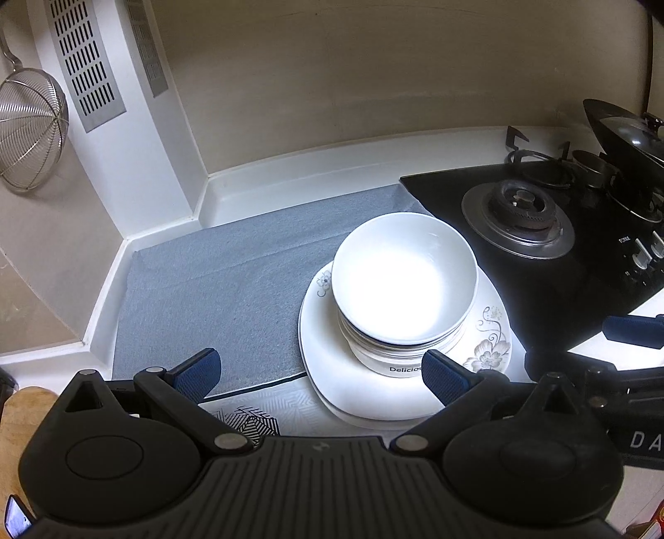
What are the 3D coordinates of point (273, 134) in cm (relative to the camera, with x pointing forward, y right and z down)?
(52.6, -10.9, -27.7)

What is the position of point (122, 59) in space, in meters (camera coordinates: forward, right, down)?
(0.262, -0.281, -0.300)

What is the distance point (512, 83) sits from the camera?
1.621 ft

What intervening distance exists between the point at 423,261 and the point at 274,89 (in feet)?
1.384

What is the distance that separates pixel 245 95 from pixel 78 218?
0.345 meters

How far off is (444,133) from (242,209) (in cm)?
43.8

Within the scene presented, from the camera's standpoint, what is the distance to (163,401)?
0.247ft

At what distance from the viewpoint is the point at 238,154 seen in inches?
21.28

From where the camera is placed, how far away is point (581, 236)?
38.4cm

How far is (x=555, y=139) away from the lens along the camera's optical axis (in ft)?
1.881

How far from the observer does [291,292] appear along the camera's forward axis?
38.5 centimetres

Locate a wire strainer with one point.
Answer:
(29, 137)

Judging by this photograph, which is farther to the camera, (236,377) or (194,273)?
(194,273)

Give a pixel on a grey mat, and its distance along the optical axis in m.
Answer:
(216,285), 0.416 m

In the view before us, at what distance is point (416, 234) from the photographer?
0.260 metres

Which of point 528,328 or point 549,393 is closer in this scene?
point 549,393

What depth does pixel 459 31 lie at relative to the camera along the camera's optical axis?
41.1 cm

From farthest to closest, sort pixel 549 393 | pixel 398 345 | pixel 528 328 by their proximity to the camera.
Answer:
pixel 528 328 > pixel 398 345 > pixel 549 393

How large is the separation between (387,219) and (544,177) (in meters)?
0.487
